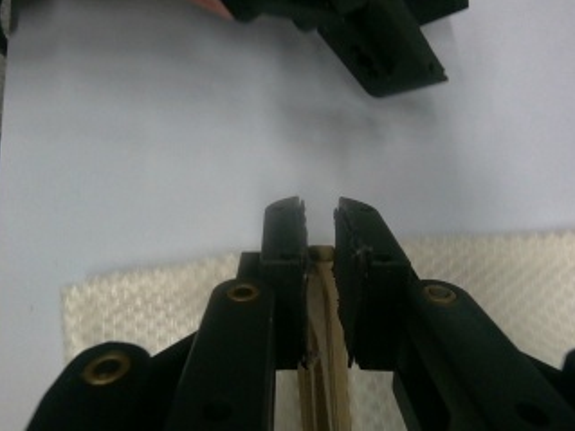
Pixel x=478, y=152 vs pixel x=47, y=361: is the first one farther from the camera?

yes

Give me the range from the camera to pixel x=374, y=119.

15.8 cm

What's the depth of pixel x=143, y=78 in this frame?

15.6 cm

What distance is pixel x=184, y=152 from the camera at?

14.9 cm

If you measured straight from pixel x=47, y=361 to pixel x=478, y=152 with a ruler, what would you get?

17.5 cm

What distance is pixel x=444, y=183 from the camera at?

15.3 cm

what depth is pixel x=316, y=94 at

15.9 cm

